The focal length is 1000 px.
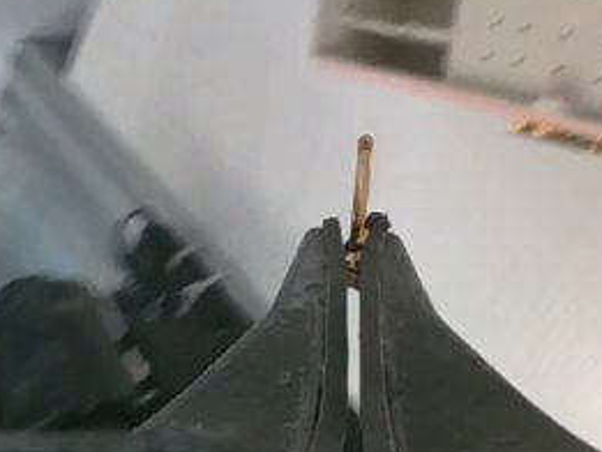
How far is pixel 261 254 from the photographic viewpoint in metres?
0.54

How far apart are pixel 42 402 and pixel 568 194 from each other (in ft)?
0.79

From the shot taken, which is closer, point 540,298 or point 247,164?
point 540,298

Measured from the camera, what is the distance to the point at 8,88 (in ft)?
2.39

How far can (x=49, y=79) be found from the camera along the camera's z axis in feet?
2.27

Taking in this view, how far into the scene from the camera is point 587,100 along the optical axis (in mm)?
308

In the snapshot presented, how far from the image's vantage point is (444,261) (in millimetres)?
451

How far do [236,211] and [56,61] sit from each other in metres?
0.23

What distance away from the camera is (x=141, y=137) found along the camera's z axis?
61.9cm

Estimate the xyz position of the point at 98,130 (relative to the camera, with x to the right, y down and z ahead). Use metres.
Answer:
(-0.131, -0.063, 0.652)

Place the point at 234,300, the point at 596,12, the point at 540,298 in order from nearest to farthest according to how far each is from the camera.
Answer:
the point at 596,12 < the point at 540,298 < the point at 234,300

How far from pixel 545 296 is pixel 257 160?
192 mm

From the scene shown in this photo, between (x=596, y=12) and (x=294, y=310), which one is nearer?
(x=294, y=310)

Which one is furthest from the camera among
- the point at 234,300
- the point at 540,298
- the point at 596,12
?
the point at 234,300

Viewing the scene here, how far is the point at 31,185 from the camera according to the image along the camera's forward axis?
2.332ft

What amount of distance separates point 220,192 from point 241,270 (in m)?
0.05

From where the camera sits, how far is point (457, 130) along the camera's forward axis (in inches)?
17.51

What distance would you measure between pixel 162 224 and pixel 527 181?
0.25m

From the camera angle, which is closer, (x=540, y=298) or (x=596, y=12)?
(x=596, y=12)

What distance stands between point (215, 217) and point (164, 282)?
0.05 metres

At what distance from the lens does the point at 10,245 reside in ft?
2.42

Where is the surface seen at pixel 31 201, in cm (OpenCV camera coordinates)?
(-18.8, -1.8, 71.2)

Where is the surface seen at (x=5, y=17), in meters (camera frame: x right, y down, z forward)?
(-0.207, -0.147, 0.703)
